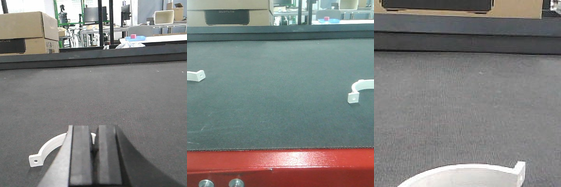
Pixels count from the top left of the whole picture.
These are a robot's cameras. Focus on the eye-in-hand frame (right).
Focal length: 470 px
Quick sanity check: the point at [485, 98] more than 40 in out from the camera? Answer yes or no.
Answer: no
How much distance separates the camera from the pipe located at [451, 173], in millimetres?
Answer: Close to 442 mm.
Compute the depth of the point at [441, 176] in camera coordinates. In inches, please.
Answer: I'd estimate 17.2 in.
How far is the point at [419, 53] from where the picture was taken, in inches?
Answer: Roughly 39.1 in.
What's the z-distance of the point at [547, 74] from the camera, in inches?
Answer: Estimated at 34.4 in.
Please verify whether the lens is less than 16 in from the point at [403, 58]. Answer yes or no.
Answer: no
